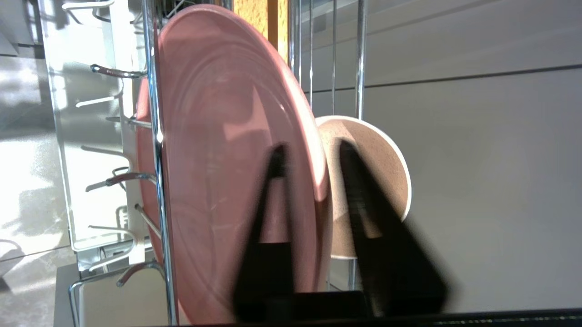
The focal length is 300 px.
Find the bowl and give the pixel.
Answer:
[382, 159]

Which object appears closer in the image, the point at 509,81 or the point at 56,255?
the point at 509,81

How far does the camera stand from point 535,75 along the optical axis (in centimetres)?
26.0

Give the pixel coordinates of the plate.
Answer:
[218,149]

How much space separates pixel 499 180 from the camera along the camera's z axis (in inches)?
11.46

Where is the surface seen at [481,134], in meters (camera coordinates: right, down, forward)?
(0.195, -0.036, 0.300)

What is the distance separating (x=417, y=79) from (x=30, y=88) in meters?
0.650

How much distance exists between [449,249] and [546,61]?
0.684 feet

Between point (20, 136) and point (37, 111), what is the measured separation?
0.178ft

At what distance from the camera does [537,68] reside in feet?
0.846

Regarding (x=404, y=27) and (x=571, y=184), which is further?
(x=404, y=27)

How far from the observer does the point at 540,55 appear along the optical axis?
255mm

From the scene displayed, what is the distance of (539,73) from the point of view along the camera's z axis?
25.7 cm

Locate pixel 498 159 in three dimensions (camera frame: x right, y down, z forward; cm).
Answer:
(20.6, -1.0, 29.0)

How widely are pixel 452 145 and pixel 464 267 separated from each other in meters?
0.137

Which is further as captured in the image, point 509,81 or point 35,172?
point 35,172

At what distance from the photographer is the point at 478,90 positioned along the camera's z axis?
29.7cm

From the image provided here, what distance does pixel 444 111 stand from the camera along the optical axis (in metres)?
0.327

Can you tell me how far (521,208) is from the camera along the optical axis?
10.99 inches
